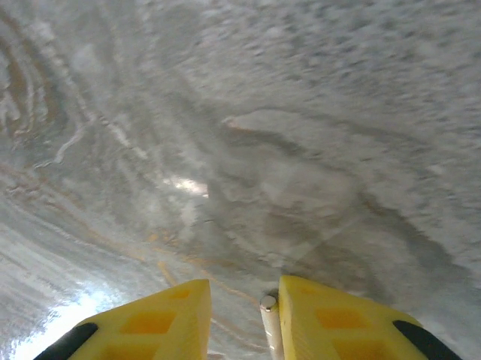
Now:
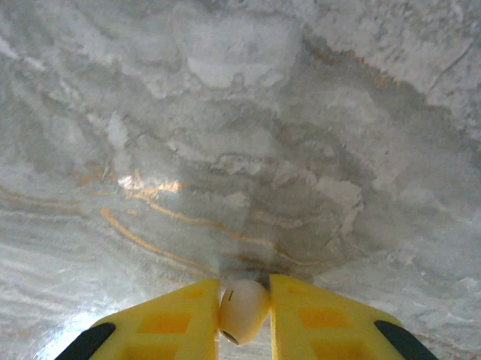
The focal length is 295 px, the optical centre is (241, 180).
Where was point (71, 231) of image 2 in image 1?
[128, 269]
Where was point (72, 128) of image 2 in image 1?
[154, 201]
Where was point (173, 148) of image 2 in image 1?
[231, 237]
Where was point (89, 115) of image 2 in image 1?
[170, 197]
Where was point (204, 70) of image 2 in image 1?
[273, 192]
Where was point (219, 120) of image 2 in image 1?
[275, 228]
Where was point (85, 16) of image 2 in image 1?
[189, 133]
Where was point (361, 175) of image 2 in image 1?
[383, 297]
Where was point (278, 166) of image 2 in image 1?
[314, 272]
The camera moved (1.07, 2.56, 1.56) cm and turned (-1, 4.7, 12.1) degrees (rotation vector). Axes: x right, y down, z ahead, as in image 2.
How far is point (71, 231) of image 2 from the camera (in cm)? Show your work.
Same point in image 1: (128, 269)
Lens distortion: small
Without the rotation = (128, 269) rotated by (1, -4.7, -12.1) degrees = (122, 291)
Disparity in y = 291 - 231 = 60 px
Pixels from centre = 291 - 180 = 111 px
Depth = (focal length * move down - pixels from centre * move ahead) / disparity = (295 * 2.56 - 111 * 1.56) / 60 = (755.2 - 173.16) / 60 = 582.04 / 60 = 9.7 cm
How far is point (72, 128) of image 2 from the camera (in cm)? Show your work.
Same point in image 1: (154, 201)
Lens distortion: small
Without the rotation = (154, 201) rotated by (1, -4.7, -12.1) degrees = (133, 217)
Disparity in y = 217 - 128 = 89 px
Pixels from centre = 217 - 180 = 37 px
Depth = (focal length * move down - pixels from centre * move ahead) / disparity = (295 * 2.56 - 37 * 1.56) / 89 = (755.2 - 57.72) / 89 = 697.48 / 89 = 7.8 cm
